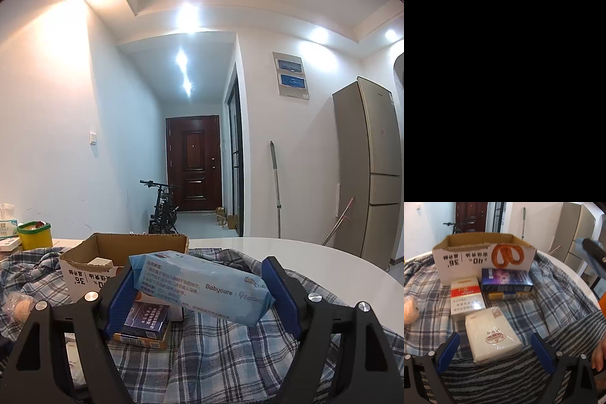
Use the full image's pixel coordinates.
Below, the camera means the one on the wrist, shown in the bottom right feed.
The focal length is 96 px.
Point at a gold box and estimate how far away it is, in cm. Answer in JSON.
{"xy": [509, 296], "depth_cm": 17.9}
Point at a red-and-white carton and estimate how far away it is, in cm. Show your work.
Pixel: (467, 298)
Edges: (450, 302), (481, 293)
Apparent span = √((481 − 450)² + (302 − 293)²) = 32 px
Real span ≈ 5.5 cm
Distance = focal length × real span / apparent span = 96 × 5.5 / 32 = 16.5 cm
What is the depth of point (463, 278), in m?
0.190
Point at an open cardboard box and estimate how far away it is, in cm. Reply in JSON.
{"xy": [483, 259], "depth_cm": 16.7}
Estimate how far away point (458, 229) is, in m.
1.558
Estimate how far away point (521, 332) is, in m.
0.147
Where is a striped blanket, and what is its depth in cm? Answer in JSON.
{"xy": [480, 376], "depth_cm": 8.3}
